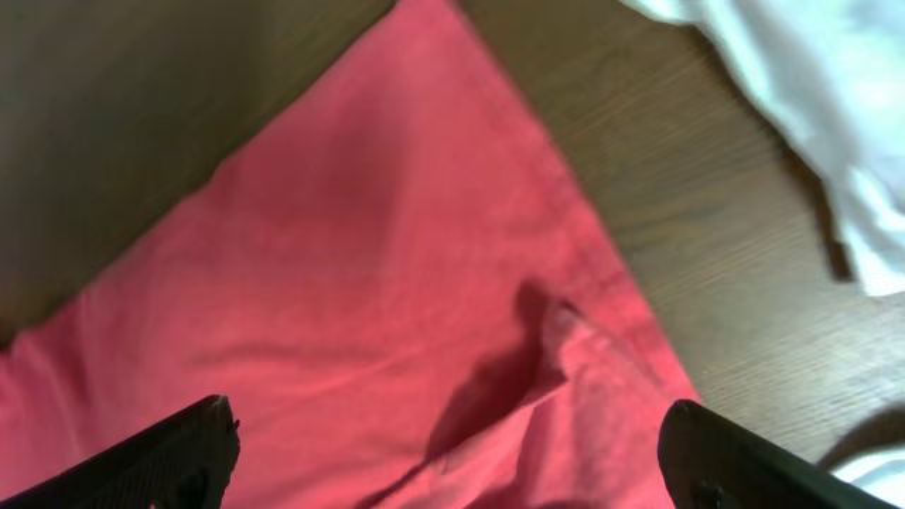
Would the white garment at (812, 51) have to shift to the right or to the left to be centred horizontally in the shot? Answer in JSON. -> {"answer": "left"}
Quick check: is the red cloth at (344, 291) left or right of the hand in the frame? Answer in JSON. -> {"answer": "left"}
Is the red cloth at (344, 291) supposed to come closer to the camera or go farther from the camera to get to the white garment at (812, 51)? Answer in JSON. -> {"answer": "closer"}
